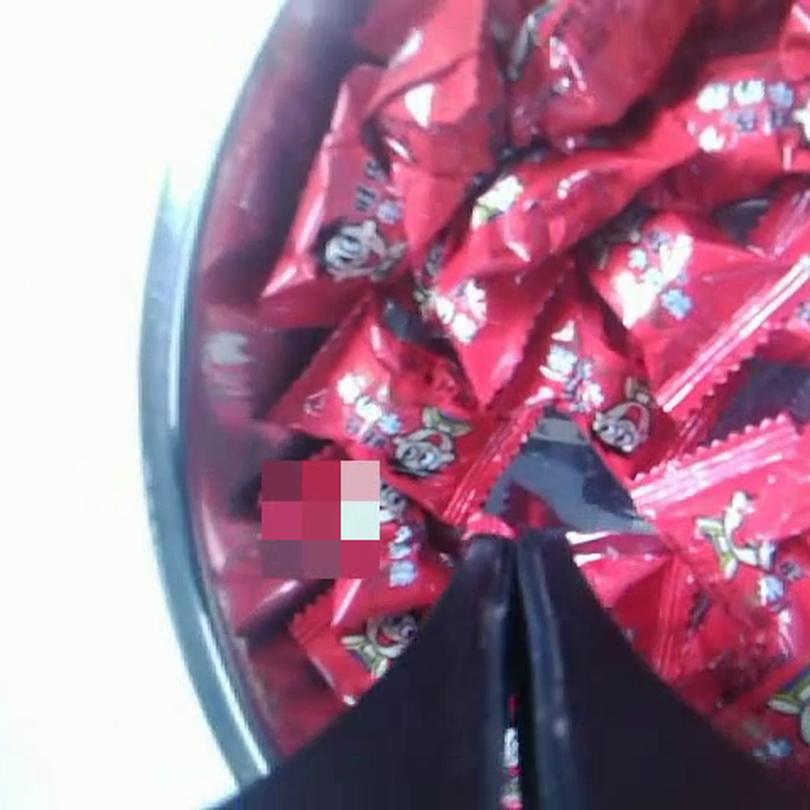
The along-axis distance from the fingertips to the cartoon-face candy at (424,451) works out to 3.8 cm.
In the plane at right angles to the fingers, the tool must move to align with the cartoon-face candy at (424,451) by 1.7 cm left and 0.4 cm up.
